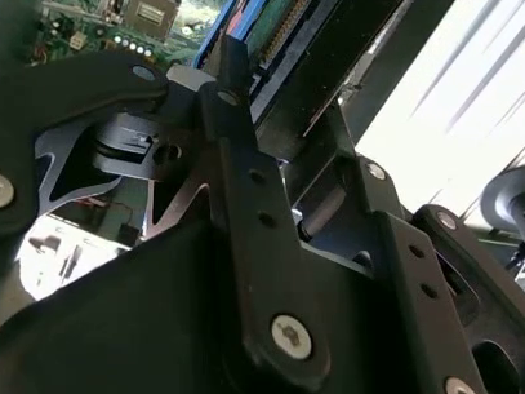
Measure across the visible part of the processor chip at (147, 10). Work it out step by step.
Actual size ≈ 4.3 cm
Opposite edges: (127, 2), (173, 21)
Apparent size = √((173 - 127)² + (21 - 2)²) = 50 px
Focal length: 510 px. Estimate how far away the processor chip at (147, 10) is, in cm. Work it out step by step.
Distance from the camera = focal length × actual size / apparent size = 510 × 4.3 / 50 = 43.9 cm
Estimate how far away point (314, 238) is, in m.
0.12
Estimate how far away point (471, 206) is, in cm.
53.2
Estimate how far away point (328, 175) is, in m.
0.13
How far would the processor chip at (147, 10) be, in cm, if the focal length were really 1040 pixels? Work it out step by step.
Distance from the camera = focal length × actual size / apparent size = 1040 × 4.3 / 50 = 89.4 cm
